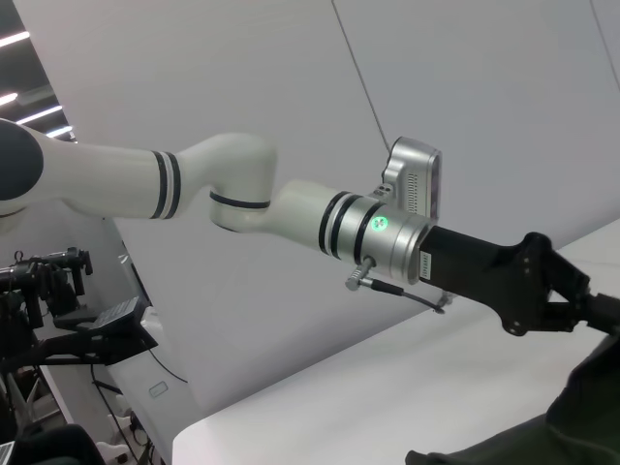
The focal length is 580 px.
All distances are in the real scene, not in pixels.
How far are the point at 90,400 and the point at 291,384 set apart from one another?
2.981 m

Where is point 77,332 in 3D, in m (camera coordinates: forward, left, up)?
(1.713, 0.688, -0.284)

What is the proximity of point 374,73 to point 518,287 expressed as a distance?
490 millimetres

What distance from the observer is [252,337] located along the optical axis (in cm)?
85.0

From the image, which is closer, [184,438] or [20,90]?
[184,438]

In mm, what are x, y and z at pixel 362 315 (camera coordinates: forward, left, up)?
(887, -71, -122)

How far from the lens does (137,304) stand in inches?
72.52

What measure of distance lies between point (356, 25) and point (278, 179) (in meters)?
0.248

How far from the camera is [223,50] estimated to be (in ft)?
2.650

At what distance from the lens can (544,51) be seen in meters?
0.912

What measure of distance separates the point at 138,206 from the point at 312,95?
0.394 metres

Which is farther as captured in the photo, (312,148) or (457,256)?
(312,148)

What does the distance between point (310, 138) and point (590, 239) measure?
0.456 meters

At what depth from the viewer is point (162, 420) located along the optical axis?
5.819 feet

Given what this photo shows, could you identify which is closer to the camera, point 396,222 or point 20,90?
point 396,222

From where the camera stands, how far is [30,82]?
16.811 ft

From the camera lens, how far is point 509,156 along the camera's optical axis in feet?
3.005

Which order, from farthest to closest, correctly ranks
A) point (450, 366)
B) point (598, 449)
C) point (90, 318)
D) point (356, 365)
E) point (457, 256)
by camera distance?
point (90, 318) > point (356, 365) > point (450, 366) > point (457, 256) > point (598, 449)

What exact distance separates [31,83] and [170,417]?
433.6 cm

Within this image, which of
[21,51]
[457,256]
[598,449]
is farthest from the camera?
[21,51]

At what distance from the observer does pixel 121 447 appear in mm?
3317

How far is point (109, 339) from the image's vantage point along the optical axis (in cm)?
173.0

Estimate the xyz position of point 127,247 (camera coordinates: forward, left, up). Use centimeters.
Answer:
(80.2, 25.6, -1.7)
